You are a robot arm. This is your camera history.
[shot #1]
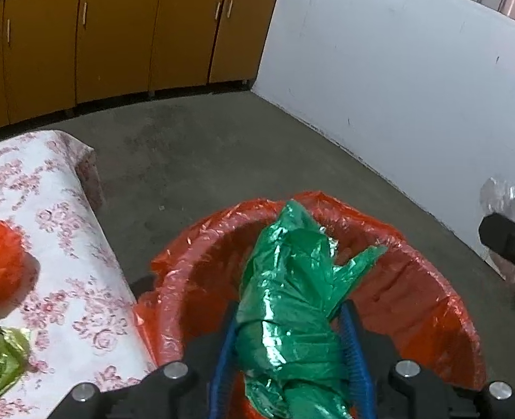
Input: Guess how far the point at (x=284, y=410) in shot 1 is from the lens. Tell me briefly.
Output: The depth is 9cm.
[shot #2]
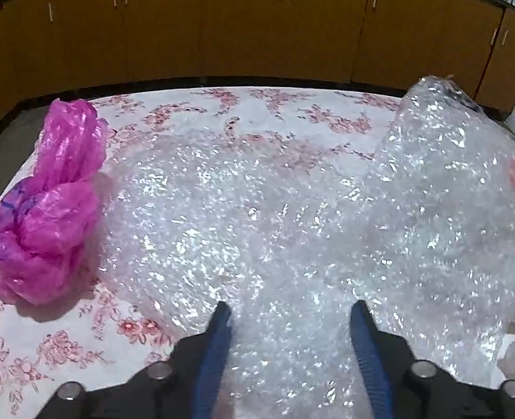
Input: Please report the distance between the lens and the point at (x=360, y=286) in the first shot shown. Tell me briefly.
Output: Approximately 35cm.
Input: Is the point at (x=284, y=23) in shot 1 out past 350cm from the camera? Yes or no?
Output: no
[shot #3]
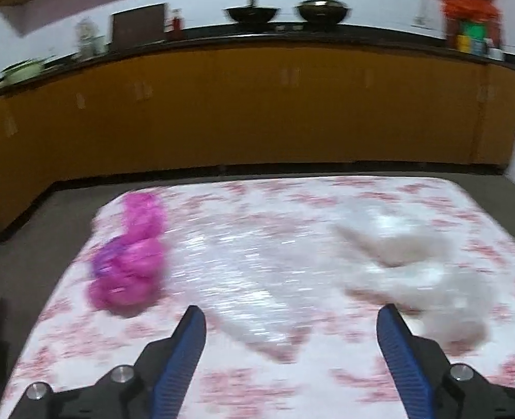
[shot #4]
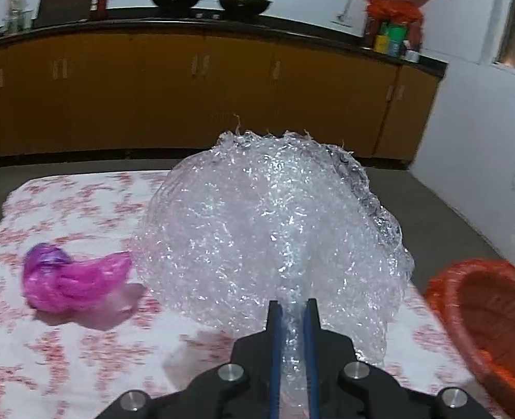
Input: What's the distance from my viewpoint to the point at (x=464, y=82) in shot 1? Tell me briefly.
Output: Roughly 104cm from the viewpoint.
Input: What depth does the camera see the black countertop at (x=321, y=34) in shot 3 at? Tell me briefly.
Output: I'd say 140cm.
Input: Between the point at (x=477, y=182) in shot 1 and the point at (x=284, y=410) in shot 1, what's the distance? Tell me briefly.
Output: About 139cm, straight-line.
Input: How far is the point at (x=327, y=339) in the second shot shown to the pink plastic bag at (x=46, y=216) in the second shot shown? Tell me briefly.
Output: Around 15cm.
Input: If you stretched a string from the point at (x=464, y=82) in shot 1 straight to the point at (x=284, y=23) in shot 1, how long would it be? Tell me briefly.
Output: Looks like 114cm.
